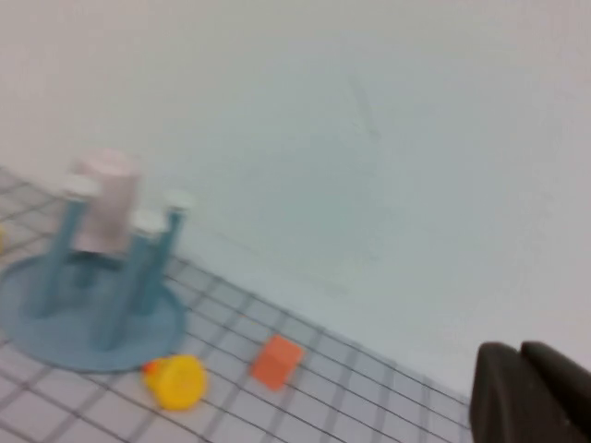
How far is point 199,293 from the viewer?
663mm

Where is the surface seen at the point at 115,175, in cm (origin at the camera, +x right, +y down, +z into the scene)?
(-15.5, -4.7, 50.3)

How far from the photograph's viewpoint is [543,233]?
0.611 meters

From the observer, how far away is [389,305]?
26.72 inches

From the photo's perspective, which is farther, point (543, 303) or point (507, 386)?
point (543, 303)

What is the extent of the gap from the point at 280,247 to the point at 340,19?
27.0 centimetres

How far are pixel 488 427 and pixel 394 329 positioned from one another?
0.598 metres

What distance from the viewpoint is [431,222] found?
24.95 inches

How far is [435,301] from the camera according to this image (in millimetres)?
664

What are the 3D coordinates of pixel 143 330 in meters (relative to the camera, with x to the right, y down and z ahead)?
(-0.144, 0.103, 0.559)

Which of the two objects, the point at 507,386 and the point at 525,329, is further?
the point at 525,329

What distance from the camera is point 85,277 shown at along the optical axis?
0.577 meters

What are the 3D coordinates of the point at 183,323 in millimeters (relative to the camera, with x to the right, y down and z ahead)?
(-111, 101, 591)

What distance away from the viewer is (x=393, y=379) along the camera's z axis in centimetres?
67.1

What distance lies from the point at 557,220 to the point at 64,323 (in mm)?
514

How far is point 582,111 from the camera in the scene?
0.561 meters

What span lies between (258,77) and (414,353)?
0.382 m

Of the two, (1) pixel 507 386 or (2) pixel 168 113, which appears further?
(2) pixel 168 113

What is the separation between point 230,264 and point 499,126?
35.2 cm

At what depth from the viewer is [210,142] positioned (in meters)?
0.665

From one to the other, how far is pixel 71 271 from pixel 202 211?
0.177 metres
